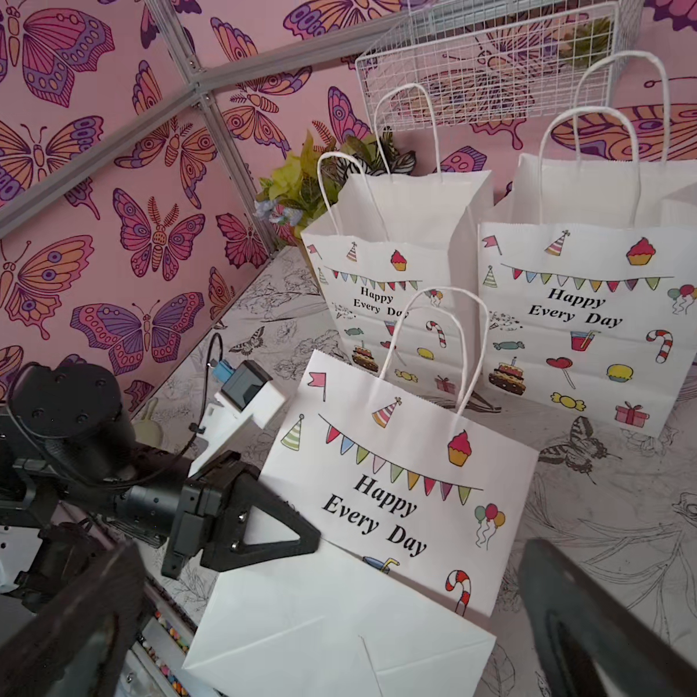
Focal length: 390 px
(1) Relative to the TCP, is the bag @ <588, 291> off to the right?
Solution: yes
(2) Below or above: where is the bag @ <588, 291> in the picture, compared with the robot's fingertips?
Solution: The bag @ <588, 291> appears above the robot's fingertips in the picture.
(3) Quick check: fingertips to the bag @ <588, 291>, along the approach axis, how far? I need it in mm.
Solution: That'd be 320 millimeters.
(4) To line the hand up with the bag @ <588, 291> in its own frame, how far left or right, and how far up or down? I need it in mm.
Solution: You'd move 263 millimeters right and 48 millimeters down.
